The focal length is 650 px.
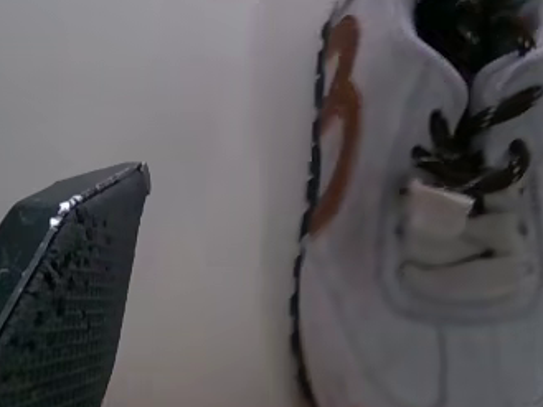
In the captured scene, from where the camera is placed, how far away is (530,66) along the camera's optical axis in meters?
0.15

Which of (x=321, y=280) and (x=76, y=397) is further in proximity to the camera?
(x=321, y=280)

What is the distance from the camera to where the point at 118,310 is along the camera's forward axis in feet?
0.30

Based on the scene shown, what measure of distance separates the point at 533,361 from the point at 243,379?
7.7cm

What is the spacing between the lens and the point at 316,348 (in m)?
0.17

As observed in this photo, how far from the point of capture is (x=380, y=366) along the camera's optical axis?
161 mm

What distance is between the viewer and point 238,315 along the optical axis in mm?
190

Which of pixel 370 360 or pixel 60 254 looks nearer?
pixel 60 254

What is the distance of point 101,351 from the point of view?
0.278 feet

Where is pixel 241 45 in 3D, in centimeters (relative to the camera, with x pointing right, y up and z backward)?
(-1.0, 5.4, -21.8)

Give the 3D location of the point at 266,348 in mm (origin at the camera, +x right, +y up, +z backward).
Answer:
(-1, -41, -189)

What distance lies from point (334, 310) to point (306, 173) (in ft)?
0.18

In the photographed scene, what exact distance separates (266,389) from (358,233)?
5.4 cm

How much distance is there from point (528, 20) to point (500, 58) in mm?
16

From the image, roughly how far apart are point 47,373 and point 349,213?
0.11 metres

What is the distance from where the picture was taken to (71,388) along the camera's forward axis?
7.5 centimetres

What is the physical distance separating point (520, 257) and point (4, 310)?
0.415 feet

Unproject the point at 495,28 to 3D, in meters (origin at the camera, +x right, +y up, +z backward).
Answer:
(0.061, 0.047, -0.169)

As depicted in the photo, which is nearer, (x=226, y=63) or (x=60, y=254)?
(x=60, y=254)

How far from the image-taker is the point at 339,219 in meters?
0.17

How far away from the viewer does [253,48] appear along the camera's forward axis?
0.715ft
